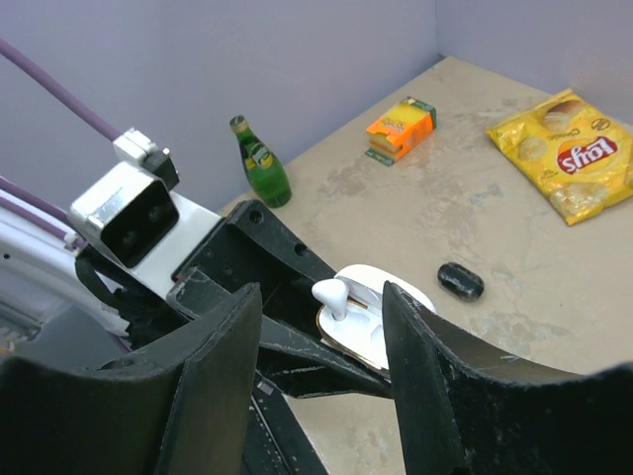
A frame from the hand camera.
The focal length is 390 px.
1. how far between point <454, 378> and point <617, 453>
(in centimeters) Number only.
3.2
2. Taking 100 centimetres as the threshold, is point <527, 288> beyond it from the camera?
nope
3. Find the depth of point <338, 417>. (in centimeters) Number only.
49.5
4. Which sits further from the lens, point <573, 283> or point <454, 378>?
point <573, 283>
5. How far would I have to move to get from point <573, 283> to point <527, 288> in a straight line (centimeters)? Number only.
5.6
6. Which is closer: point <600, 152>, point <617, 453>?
point <617, 453>
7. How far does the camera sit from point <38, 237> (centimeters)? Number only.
31.9
